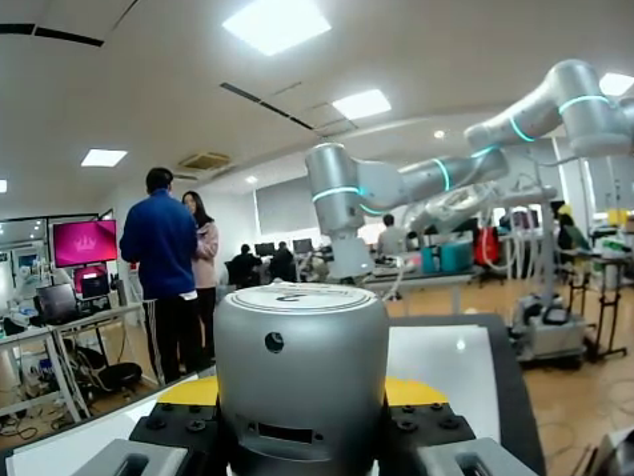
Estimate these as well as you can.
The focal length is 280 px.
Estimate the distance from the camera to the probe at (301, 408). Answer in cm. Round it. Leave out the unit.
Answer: 6
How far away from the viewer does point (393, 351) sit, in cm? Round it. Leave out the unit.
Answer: 58
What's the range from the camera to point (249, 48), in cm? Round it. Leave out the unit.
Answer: 189
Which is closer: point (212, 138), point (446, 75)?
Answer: point (446, 75)
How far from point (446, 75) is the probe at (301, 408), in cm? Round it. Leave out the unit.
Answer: 339
